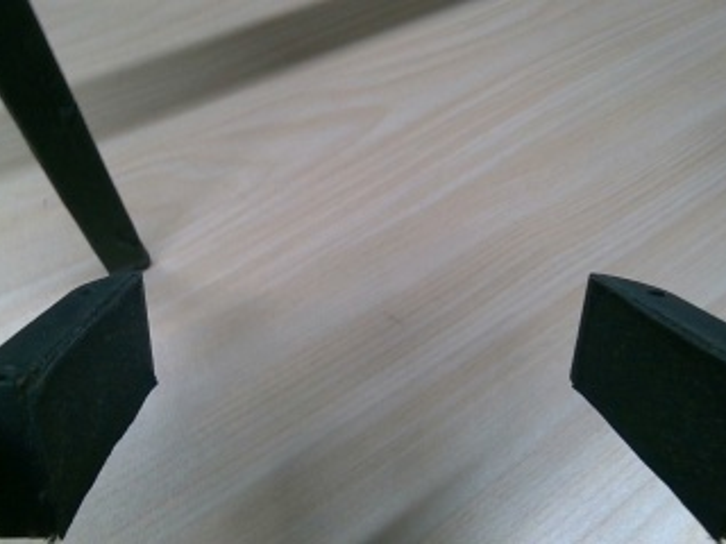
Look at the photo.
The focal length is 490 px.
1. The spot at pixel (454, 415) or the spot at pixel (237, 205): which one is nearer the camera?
The spot at pixel (454, 415)
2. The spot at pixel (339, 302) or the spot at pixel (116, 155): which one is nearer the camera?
The spot at pixel (339, 302)
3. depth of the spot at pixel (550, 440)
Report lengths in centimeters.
About 15.7 centimeters
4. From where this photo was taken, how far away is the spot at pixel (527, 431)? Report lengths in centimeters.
About 15.8 centimeters
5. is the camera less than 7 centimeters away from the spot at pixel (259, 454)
No
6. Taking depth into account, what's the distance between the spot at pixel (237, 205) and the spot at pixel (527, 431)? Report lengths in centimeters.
About 13.3 centimeters
